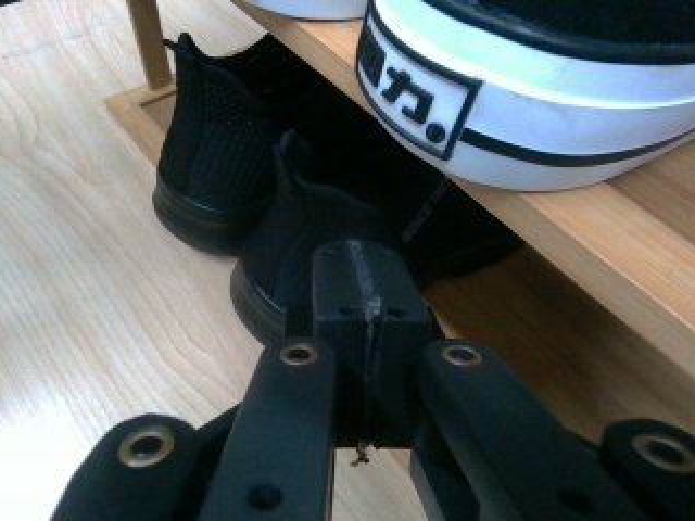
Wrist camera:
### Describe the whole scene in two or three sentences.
A black gripper reaches in from the bottom of the view toward a pair of black shoes sitting low down beneath a wooden shelf. On the shelf above is footwear with a thick white sole, a black stripe and a label with bold dark characters. The floor is pale with a wood-grain look.

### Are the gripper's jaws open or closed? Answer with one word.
Closed

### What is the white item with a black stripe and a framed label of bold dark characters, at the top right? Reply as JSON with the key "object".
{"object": "shoe"}

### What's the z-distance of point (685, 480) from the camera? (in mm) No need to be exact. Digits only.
55

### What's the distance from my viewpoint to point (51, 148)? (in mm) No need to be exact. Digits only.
336

